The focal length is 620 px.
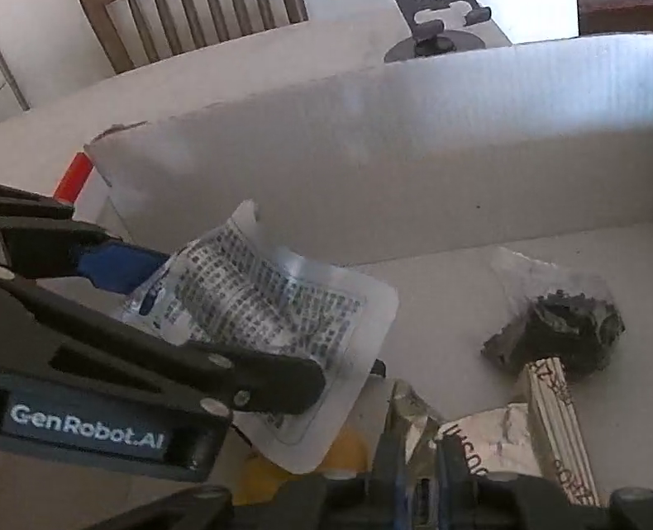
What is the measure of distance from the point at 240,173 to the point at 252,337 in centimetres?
11.7

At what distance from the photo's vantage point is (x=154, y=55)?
126.0 cm

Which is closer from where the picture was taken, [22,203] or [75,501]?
[22,203]

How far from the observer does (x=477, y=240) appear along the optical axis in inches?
12.14

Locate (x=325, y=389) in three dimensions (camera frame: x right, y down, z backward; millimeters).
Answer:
(-1, 39, -194)

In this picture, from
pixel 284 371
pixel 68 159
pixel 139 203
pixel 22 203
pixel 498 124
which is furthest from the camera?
pixel 68 159

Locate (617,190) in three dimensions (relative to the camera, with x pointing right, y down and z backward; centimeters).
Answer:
(14.0, -3.8, -27.6)

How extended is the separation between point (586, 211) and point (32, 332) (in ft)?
0.84

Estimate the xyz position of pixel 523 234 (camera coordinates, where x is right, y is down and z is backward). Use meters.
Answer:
(0.100, -0.016, -0.302)

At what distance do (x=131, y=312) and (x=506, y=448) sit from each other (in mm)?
141

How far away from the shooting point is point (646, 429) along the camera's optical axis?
0.709 feet

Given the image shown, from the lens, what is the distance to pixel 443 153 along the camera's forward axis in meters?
0.27

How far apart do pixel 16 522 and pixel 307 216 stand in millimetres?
194

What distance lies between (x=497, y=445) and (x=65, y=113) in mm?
596

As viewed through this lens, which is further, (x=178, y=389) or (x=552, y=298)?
(x=552, y=298)

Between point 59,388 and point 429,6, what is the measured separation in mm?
402

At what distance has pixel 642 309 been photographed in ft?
0.84

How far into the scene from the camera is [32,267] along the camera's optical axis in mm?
198

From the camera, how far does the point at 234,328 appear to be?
0.646ft

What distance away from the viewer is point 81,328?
142 millimetres

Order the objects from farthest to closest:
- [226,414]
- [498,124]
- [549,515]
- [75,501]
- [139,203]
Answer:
[139,203]
[498,124]
[75,501]
[226,414]
[549,515]

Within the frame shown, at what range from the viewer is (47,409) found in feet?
0.37

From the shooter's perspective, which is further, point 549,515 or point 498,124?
point 498,124
